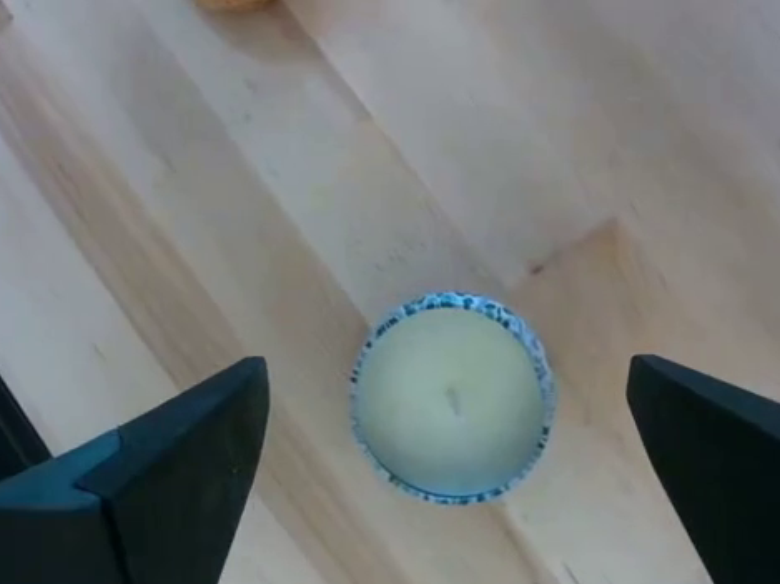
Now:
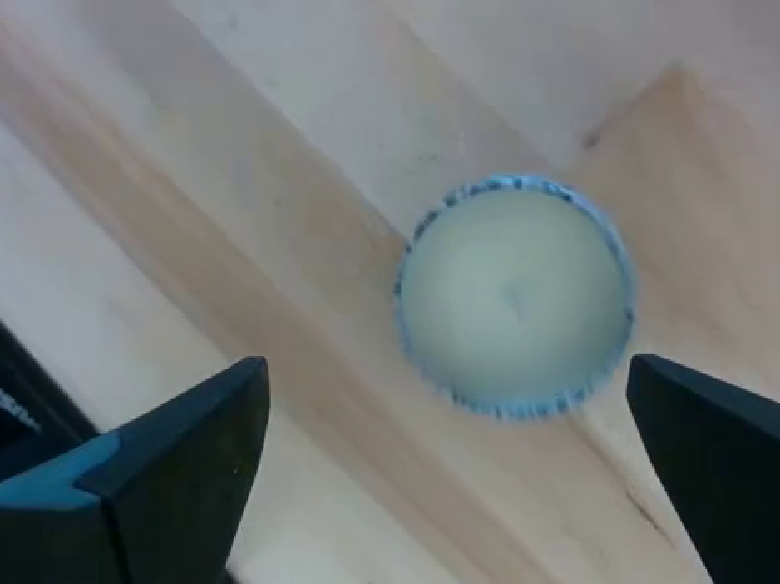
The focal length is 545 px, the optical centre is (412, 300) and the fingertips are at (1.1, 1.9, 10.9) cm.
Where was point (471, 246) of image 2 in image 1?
[422, 350]
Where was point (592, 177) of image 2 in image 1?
[534, 299]
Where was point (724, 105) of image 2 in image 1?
[648, 264]
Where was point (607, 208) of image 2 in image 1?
[540, 330]
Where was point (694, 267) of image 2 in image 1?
[610, 389]
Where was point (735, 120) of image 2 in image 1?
[657, 274]
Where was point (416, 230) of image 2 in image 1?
[378, 329]
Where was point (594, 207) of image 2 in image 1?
[528, 330]
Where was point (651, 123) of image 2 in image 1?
[587, 265]
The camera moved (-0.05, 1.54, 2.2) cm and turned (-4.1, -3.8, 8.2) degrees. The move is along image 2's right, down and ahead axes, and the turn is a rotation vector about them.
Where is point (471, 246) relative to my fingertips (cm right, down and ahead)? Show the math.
Match in image 1: (422, 350)
Lens distortion: small
With the camera's turn undone = (422, 350) rotated by (4.1, 3.8, -8.2) degrees = (462, 307)
Shift in y = 307 - 246 = 61 px
Pixels from centre = 307 - 300 = 7 px
Depth = (focal length · move down - pixels from centre · move ahead) / shift = (545 · 1.54 - 7 · 2.2) / 61 = (839.3 - 15.4) / 61 = 823.9 / 61 = 13.5 cm
Right of the camera = (x - centre x) · depth / focal length = (471 - 412) · 13.5 / 545 = 1.5 cm
Down from the camera = (y - centre y) · depth / focal length = (246 - 300) · 13.5 / 545 = -1.3 cm
From the fingertips = (right, down, depth) - fingertips = (1.5, -1.3, 13.5) - (1.1, 1.9, 10.9) = (0.4, -3.2, 2.6) cm
Is that point where the fingertips would close? no
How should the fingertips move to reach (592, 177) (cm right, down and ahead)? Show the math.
Match in image 1: (534, 299)
Lens distortion: small
With the camera's turn undone = (534, 299) rotated by (4.1, 3.8, -8.2) degrees = (569, 239)
Shift in y = 239 - 177 = 62 px
Pixels from centre = 239 - 300 = -61 px
Depth = (focal length · move down - pixels from centre · move ahead) / shift = (545 · 1.54 - (-61) · 2.2) / 62 = (839.3 - (-134.2)) / 62 = 973.5 / 62 = 15.7 cm
Right of the camera = (x - centre x) · depth / focal length = (592 - 412) · 15.7 / 545 = 5.2 cm
Down from the camera = (y - centre y) · depth / focal length = (177 - 300) · 15.7 / 545 = -3.5 cm
From the fingertips = (right, down, depth) - fingertips = (5.2, -3.5, 15.7) - (1.1, 1.9, 10.9) = (4.1, -5.4, 4.8) cm
Is that point where the fingertips would close? no
